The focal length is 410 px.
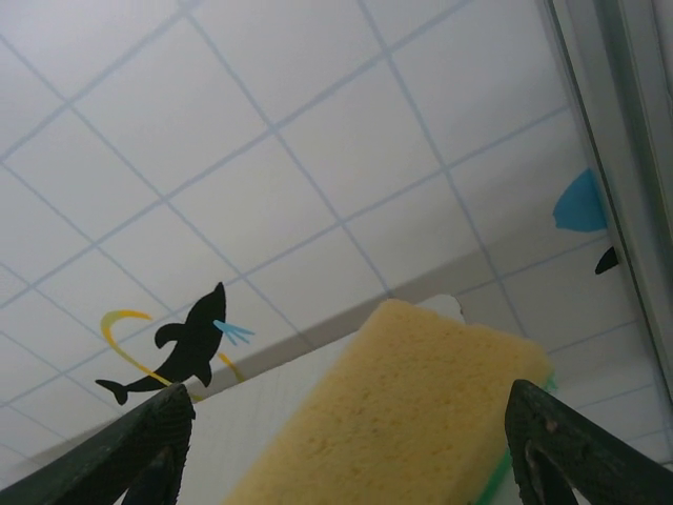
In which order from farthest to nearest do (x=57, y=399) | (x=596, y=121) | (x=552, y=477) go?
(x=57, y=399) → (x=596, y=121) → (x=552, y=477)

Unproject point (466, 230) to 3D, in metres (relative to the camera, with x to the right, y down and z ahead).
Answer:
(0.080, -0.014, 0.261)

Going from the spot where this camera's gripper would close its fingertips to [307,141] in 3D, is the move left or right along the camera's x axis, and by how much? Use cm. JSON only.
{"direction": "left", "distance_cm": 2.1}

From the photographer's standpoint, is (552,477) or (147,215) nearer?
(552,477)

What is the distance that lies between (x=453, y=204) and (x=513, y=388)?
0.175 metres

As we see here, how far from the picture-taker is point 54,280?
29.4cm

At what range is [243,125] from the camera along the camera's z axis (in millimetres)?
229

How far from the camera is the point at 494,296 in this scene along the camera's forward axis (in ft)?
0.952

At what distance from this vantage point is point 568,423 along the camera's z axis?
70 millimetres

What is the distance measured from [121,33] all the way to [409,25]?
144 mm

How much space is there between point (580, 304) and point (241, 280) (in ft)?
0.794

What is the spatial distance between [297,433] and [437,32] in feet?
0.628

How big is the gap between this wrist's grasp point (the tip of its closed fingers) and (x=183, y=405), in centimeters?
3.7

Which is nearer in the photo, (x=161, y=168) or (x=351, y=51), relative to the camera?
(x=351, y=51)

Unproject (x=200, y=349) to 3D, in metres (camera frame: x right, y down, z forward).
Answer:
(-0.112, 0.078, 0.330)

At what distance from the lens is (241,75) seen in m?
0.214

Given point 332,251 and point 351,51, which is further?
point 332,251

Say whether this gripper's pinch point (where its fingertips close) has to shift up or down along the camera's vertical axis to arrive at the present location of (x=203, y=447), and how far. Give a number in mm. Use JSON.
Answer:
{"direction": "down", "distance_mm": 62}

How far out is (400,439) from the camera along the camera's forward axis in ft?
0.397

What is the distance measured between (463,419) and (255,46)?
0.193 m

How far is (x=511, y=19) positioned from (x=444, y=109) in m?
0.051

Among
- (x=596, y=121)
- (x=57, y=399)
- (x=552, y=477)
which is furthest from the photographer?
(x=57, y=399)

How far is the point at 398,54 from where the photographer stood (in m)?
0.206

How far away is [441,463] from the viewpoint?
0.358 feet

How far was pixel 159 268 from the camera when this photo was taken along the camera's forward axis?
0.938 ft

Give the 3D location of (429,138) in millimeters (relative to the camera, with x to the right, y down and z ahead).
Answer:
(50, -64, 229)

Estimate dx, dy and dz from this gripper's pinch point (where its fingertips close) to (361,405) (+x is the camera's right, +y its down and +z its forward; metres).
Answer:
(0.005, 0.017, 0.044)
